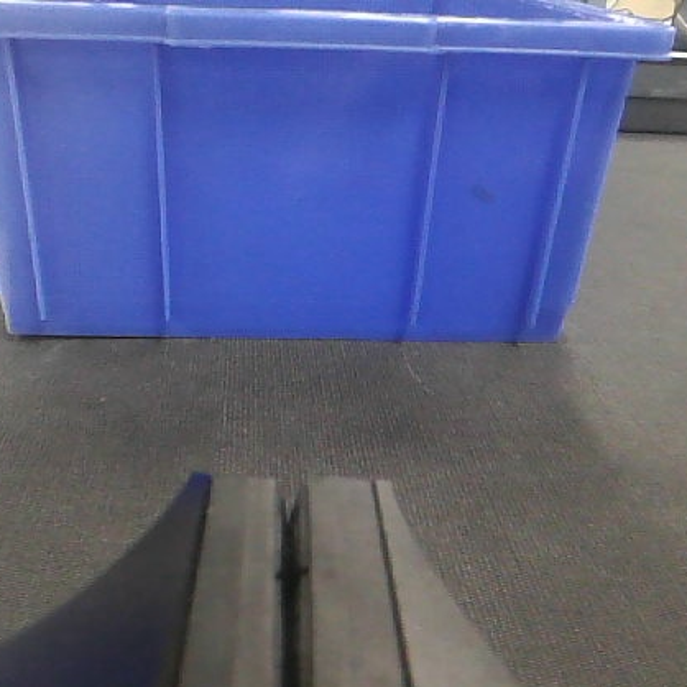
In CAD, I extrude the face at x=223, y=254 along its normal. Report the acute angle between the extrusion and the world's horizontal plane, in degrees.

6

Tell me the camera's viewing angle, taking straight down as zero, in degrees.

64

